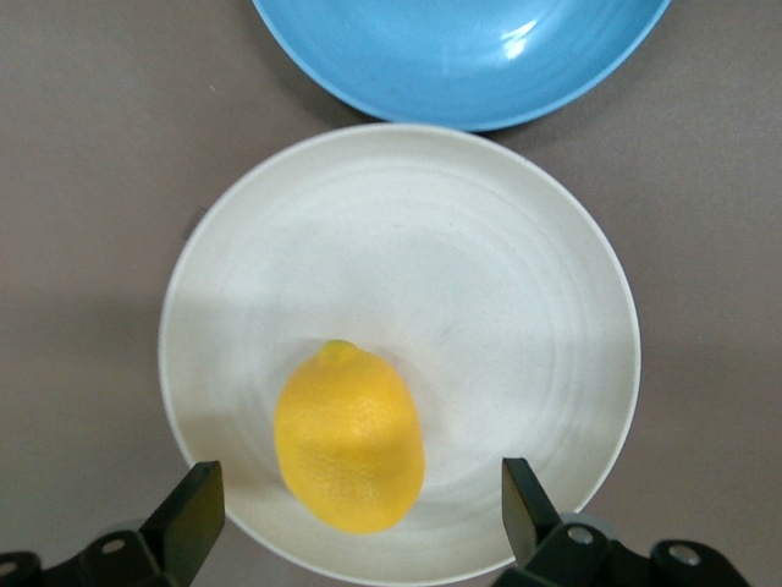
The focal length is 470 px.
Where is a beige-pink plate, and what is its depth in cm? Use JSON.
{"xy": [489, 294], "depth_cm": 22.9}
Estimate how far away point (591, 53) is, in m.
0.204
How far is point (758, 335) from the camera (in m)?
0.241
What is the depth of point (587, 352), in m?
0.221
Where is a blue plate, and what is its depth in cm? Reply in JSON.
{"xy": [466, 61], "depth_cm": 21.6}
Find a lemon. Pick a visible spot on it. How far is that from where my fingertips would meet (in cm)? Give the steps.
Where the fingertips would meet: pixel (362, 467), depth ≈ 16.4 cm
Lemon: pixel (351, 438), depth ≈ 18.3 cm
Forward = object depth - fingertip depth = 18.3 - 16.4 = 1.9 cm
Right of the fingertips ≈ -0.6 cm
Down from the fingertips ≈ -0.4 cm
Total distance = sqrt(forward^2 + right^2 + down^2) = sqrt(1.9^2 + (-0.6)^2 + (-0.4)^2) = 2.0 cm
